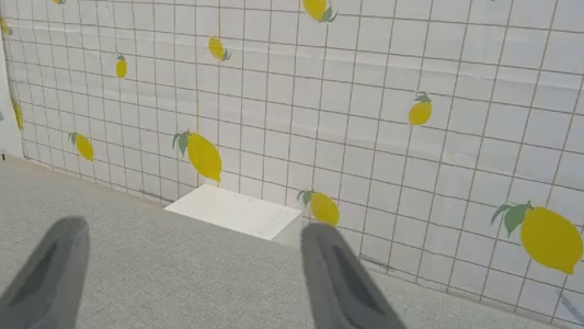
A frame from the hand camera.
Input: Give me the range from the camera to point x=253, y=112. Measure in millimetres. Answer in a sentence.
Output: The camera is separated from point x=253, y=112 by 980 mm.
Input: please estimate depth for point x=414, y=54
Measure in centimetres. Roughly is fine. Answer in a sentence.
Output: The estimated depth of point x=414, y=54 from the camera is 84 cm.
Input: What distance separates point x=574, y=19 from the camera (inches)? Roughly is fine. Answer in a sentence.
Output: The camera sees point x=574, y=19 at a depth of 30 in.
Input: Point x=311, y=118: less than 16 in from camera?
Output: No
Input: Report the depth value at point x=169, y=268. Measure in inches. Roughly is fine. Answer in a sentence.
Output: The depth of point x=169, y=268 is 15 in.
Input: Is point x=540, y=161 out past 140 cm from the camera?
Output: No
